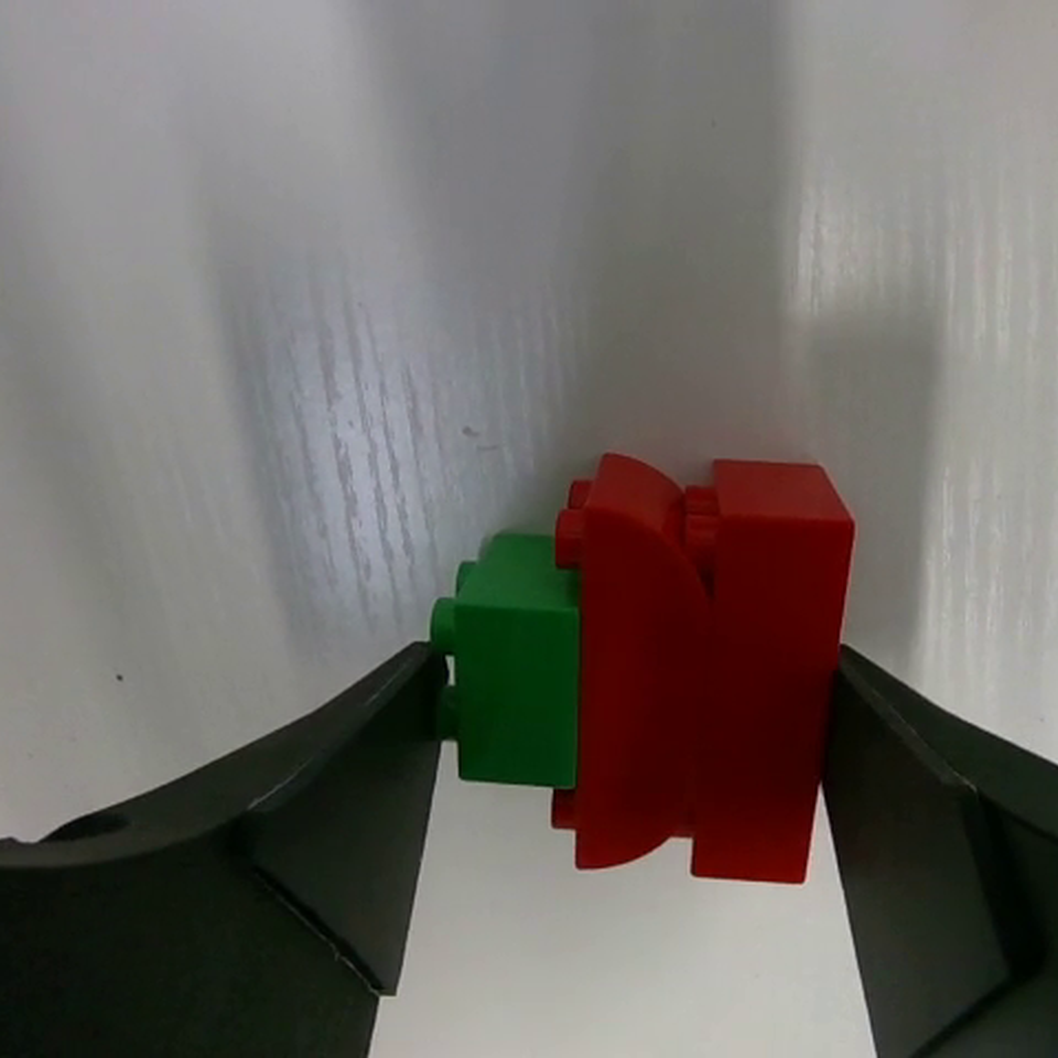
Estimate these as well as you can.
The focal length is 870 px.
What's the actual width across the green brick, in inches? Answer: ~0.7 in
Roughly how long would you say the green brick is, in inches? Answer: ~1.6 in
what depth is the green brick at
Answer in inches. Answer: ~5.0 in
